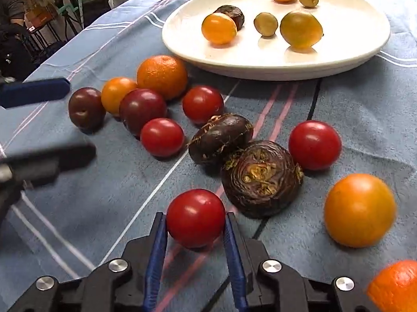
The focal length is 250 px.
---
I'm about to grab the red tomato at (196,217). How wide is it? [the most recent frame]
About 29 mm
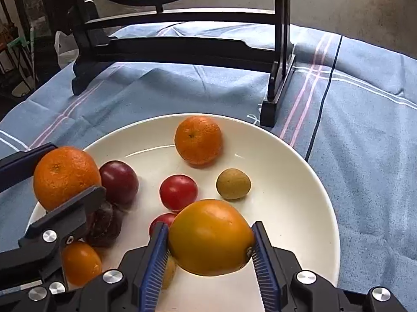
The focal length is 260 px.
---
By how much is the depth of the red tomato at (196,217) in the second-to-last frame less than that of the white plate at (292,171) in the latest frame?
94 mm
